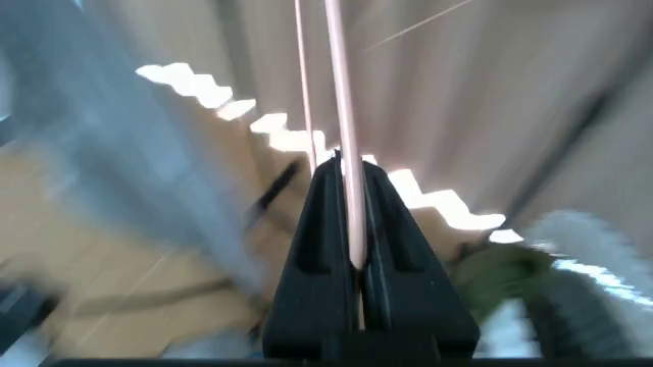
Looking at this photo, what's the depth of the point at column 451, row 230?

About 1147 mm.

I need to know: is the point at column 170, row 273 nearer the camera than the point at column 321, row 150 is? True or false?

True

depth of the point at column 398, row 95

Estimated at 1008 mm.

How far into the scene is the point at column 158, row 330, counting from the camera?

1021 mm or so.

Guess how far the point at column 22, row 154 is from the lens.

Depth: 1408 mm.

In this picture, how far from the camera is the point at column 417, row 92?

Roughly 978 mm from the viewpoint.

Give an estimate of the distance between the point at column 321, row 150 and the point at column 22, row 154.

I'd say 1285 mm.

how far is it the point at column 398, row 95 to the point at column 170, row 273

Around 944 mm.

